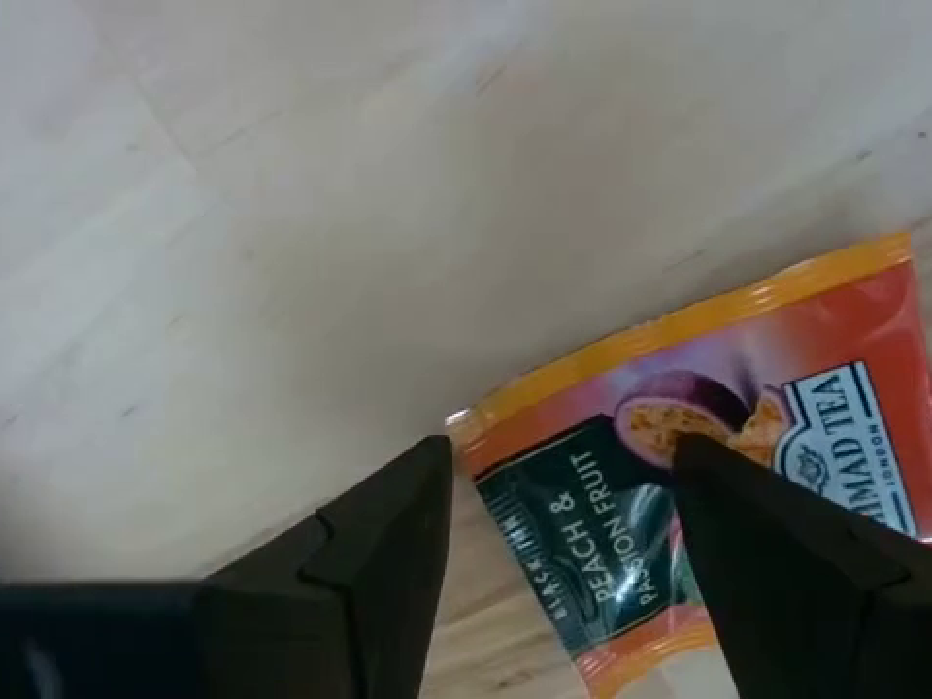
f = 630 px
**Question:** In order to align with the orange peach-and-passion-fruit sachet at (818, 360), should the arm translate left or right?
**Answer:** Right, no doubt.

